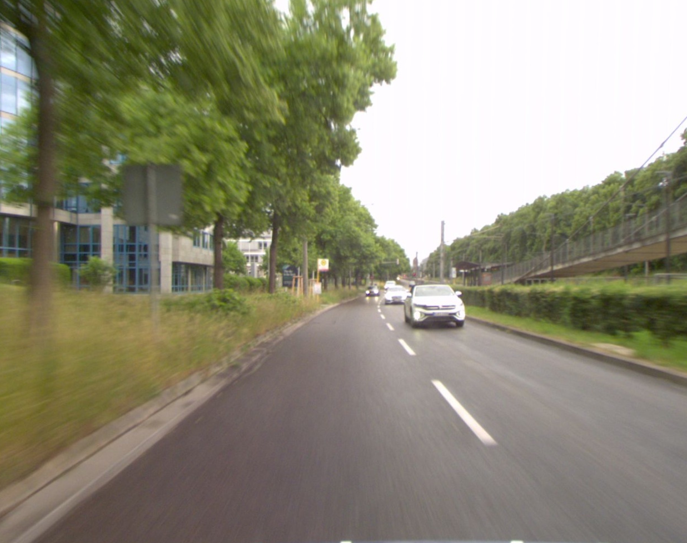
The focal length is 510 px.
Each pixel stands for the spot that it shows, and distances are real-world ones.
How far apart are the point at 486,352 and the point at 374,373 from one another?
10.9 feet

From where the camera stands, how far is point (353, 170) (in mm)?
15604

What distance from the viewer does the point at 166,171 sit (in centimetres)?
878

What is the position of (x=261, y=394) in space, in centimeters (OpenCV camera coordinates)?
(-126, 189, 773)

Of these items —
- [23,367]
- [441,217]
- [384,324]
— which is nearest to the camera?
[23,367]

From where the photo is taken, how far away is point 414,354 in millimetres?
10949

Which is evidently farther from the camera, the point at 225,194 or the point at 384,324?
the point at 384,324

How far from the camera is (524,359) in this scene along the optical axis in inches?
385

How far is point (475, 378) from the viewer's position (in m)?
8.22

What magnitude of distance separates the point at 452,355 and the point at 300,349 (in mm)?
3991

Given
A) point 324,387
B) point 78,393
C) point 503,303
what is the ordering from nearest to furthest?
1. point 78,393
2. point 324,387
3. point 503,303

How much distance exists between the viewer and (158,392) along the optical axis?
21.1 ft

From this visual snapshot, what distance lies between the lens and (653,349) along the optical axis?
32.1 feet

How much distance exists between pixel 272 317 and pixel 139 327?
194 inches

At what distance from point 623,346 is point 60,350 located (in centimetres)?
1042

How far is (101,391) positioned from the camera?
5.02m

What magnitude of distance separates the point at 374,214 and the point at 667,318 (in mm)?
47432

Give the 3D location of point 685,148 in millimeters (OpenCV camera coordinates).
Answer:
(39694, -14217, 58839)

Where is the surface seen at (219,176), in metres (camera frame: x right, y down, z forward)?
(-2.24, -1.71, 9.25)

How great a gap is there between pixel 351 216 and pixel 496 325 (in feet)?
100

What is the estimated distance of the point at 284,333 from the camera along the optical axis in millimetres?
15795

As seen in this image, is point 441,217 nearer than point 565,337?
No

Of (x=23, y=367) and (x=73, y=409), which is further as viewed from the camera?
(x=23, y=367)
